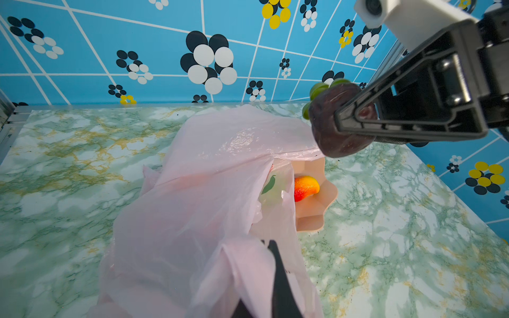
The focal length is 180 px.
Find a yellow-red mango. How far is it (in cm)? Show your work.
Pixel: (305, 188)
Opposite edges: (306, 176), (306, 196)
Size in pixels = 196 - 176 = 20 px
Physical size: about 4.2 cm
Depth = focal length * physical size / size in pixels = 180 * 4.2 / 20 = 37.8 cm
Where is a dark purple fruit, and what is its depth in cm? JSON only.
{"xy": [325, 124], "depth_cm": 14.2}
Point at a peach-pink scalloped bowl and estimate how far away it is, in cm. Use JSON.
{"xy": [317, 217], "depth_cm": 34.5}
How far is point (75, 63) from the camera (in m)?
0.410
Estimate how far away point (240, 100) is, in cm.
64.2
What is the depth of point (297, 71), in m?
0.652
